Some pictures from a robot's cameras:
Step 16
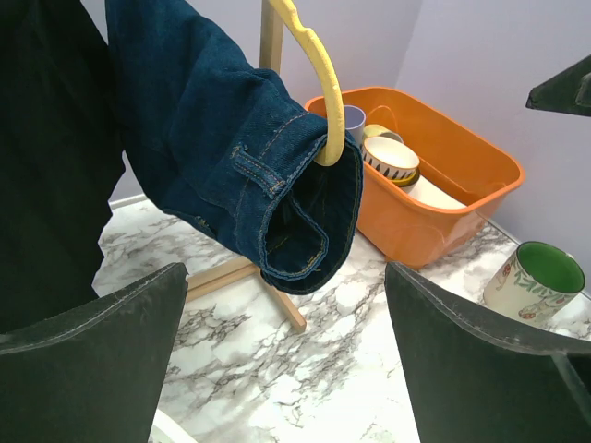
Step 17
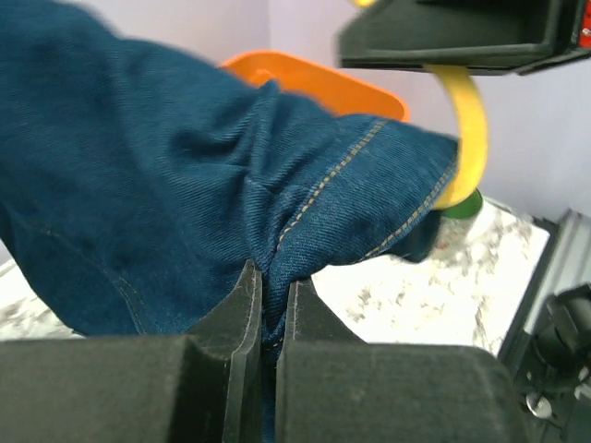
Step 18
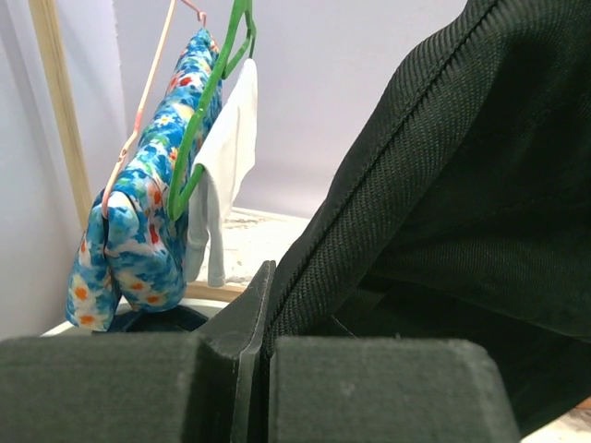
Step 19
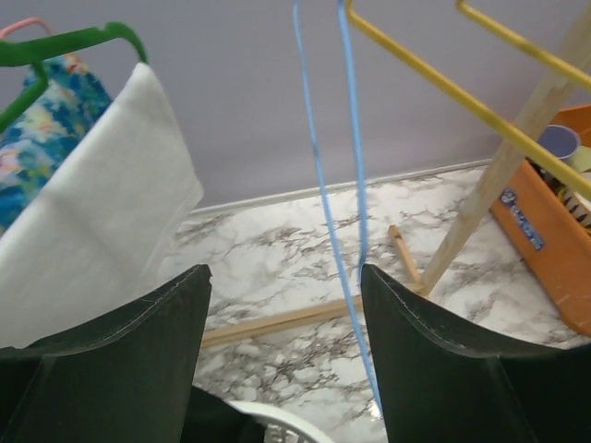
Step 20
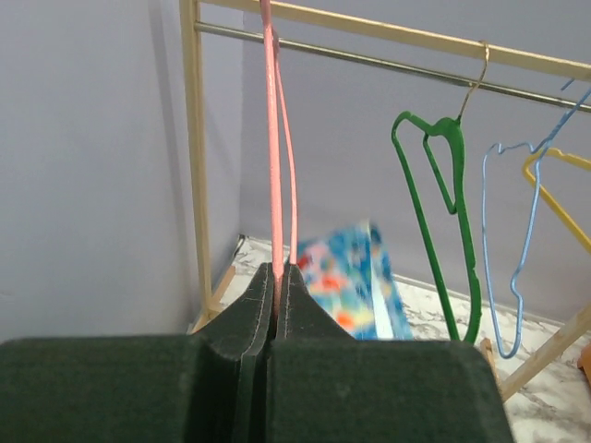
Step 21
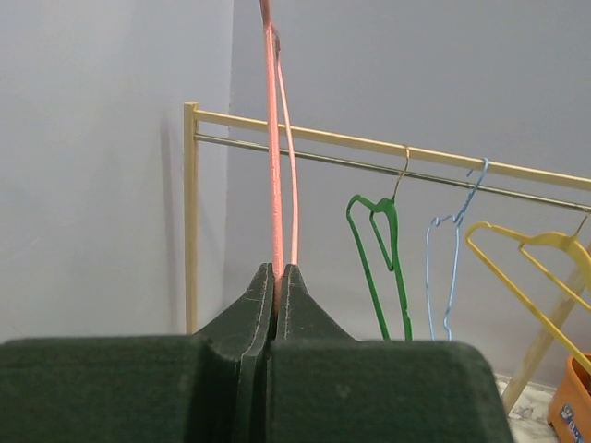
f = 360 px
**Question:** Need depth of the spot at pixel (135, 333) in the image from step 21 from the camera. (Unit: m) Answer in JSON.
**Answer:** {"value_m": 0.560}

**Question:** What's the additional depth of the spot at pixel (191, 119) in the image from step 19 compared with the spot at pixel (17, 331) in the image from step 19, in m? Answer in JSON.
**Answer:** {"value_m": 0.338}

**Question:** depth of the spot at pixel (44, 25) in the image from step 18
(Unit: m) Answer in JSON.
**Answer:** {"value_m": 0.364}

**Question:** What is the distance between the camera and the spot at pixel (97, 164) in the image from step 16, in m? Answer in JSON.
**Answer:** {"value_m": 0.397}

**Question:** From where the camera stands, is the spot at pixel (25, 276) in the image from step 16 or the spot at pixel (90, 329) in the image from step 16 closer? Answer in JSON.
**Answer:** {"value": "spot at pixel (90, 329) in the image from step 16"}

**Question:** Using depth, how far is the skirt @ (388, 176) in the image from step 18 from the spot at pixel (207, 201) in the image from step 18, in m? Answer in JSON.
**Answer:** {"value_m": 0.280}

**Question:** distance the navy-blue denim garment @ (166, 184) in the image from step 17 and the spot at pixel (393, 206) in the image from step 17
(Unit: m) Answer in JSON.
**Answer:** {"value_m": 0.091}

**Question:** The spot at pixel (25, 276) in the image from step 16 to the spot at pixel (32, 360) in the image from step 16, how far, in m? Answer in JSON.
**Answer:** {"value_m": 0.255}

